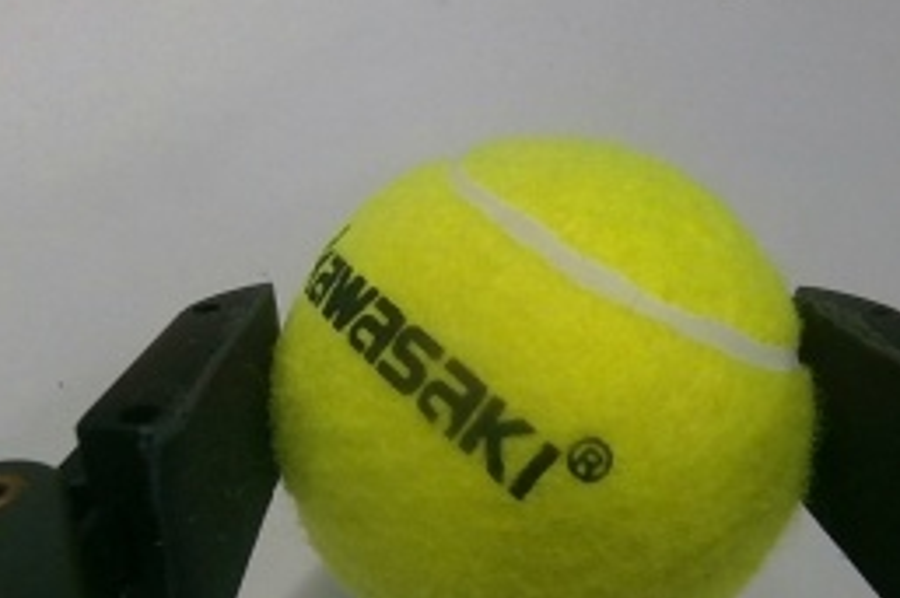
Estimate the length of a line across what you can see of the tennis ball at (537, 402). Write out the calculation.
True span ≈ 6.7 cm
Edge pixels: (274, 402), (810, 402)
Span in pixels = 810 - 274 = 536 px
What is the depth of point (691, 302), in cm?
8.6
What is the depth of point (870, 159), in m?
0.233
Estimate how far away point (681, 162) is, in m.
0.219
